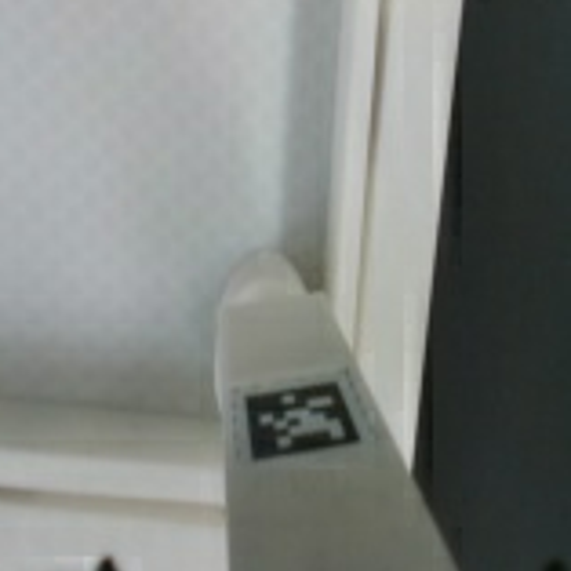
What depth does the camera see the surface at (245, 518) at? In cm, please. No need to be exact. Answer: 9
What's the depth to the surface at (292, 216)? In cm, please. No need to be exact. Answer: 19
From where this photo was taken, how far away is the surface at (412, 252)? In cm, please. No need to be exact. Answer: 17
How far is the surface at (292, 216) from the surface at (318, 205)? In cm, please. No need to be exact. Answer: 1
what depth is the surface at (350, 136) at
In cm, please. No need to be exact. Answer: 17
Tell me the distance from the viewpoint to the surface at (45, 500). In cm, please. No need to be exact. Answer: 17
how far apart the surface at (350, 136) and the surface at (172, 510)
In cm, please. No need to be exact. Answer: 8
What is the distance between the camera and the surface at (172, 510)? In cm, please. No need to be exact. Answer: 18
